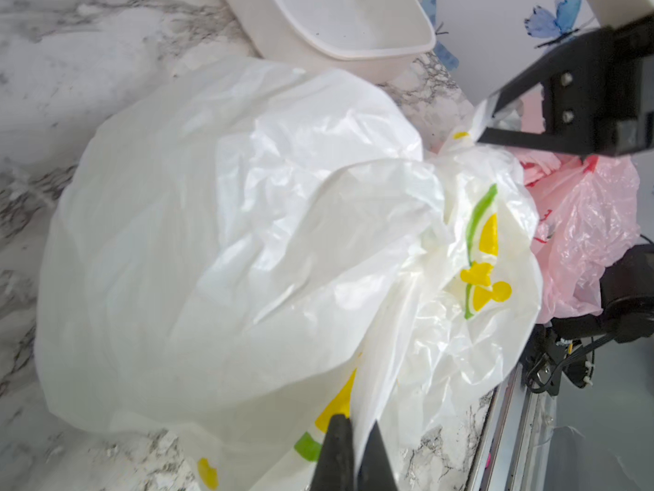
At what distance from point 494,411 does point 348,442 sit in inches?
12.43

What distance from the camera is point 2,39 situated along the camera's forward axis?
223mm

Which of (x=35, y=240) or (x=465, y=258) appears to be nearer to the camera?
(x=465, y=258)

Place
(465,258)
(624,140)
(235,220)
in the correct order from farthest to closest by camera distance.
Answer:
(624,140)
(465,258)
(235,220)

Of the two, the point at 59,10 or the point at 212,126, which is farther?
the point at 59,10

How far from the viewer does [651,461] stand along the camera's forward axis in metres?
0.427

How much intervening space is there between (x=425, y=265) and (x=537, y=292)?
0.088 m

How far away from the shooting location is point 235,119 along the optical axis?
0.308 ft

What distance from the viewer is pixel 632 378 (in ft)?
1.596

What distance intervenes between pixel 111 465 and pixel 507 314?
0.218 metres

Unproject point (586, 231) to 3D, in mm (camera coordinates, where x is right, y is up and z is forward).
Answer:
(249, 13, 285)

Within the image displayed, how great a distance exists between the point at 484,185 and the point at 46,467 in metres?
0.250

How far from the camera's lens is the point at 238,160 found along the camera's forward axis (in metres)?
0.087

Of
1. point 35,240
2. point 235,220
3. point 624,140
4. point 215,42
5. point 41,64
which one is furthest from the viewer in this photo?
point 215,42

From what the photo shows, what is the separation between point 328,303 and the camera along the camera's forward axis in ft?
0.273

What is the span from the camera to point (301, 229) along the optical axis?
89mm

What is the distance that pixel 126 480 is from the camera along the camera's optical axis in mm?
172

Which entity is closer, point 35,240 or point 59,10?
point 35,240

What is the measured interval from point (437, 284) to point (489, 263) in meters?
0.048

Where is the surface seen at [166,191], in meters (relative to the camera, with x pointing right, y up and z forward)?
(-0.044, 0.014, 0.090)

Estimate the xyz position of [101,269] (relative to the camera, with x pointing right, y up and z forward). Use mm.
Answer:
(-65, -7, 94)

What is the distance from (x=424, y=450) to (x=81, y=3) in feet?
1.446

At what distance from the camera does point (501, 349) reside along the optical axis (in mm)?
143
